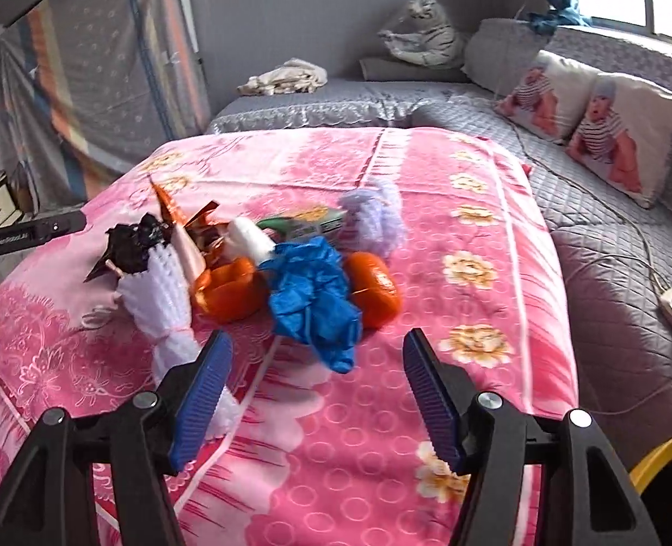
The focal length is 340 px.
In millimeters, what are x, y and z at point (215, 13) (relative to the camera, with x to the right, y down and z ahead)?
(-819, -1780, 1683)

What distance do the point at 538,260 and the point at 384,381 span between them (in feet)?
0.721

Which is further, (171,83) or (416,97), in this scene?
(171,83)

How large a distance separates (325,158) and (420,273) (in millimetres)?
291

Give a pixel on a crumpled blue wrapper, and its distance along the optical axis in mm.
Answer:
[314,303], 214 mm

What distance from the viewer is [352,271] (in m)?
0.240

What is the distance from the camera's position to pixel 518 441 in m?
0.061

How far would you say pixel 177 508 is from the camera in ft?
0.446

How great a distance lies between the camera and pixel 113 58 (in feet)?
4.504

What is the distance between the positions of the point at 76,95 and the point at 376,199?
2336 mm

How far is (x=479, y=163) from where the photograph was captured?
44.0 cm

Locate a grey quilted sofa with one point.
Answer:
[618, 242]

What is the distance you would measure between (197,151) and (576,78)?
1.261m

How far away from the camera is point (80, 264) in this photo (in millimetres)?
343

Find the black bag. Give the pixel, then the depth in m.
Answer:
(131, 242), 0.306 m

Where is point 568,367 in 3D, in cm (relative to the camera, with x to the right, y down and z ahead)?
(18.5, 7.8, 21.2)

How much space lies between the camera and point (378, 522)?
5.26 inches

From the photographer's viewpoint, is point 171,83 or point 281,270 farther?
point 171,83

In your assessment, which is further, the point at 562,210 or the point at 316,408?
the point at 562,210

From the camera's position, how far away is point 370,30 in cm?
184.3
